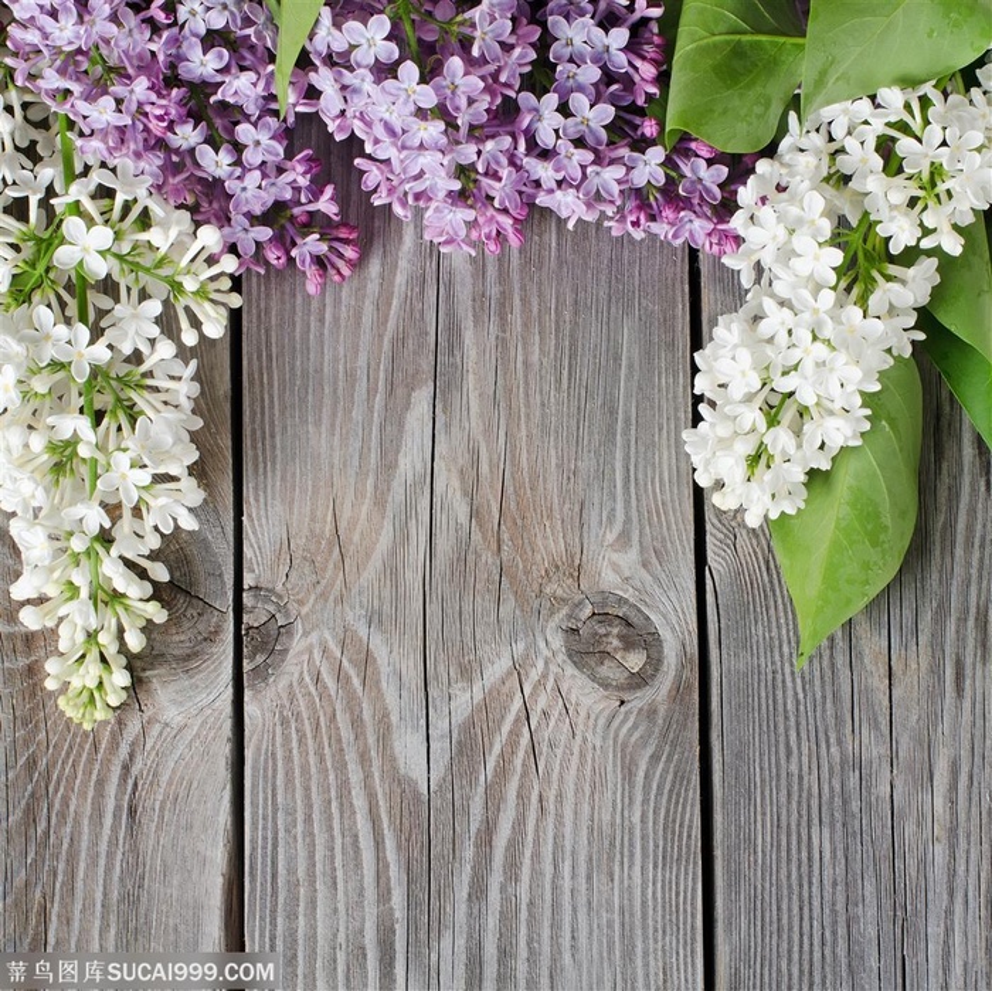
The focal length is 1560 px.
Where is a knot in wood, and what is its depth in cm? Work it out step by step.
Location: (612, 642)
Endpoints: (577, 601), (648, 685)
Size in the image = √((648 − 577)² + (685 − 601)²) = 110 px
Actual size ≈ 3.4 cm
Depth = focal length × actual size / size in the image = 1560 × 3.4 / 110 = 48.2 cm
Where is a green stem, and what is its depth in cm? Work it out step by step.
Location: (80, 292)
Endpoints: (63, 114), (92, 564)
Size in the image = √((92 − 63)² + (564 − 114)²) = 451 px
Actual size ≈ 12.7 cm
Depth = focal length × actual size / size in the image = 1560 × 12.7 / 451 = 43.9 cm
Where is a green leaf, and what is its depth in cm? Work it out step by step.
Location: (855, 516)
Endpoints: (798, 664), (914, 366)
Size in the image = √((914 − 798)² + (664 − 366)²) = 320 px
Actual size ≈ 9.1 cm
Depth = focal length × actual size / size in the image = 1560 × 9.1 / 320 = 44.4 cm
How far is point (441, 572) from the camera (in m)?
0.48
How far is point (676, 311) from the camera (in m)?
0.48
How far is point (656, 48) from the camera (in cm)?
42.8
